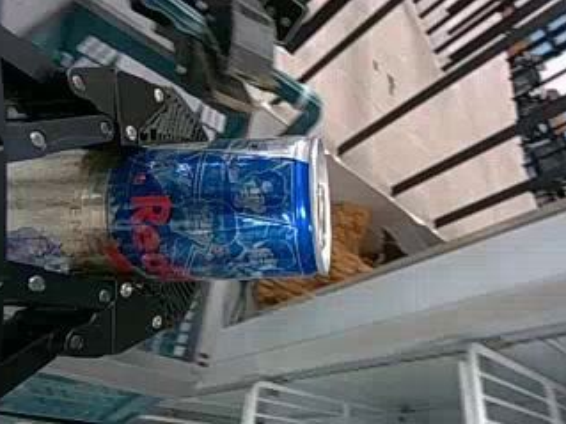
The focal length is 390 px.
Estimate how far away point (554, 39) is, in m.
4.20
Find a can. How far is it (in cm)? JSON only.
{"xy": [213, 212], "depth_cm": 12.8}
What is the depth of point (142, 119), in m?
0.14
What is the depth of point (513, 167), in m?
3.02
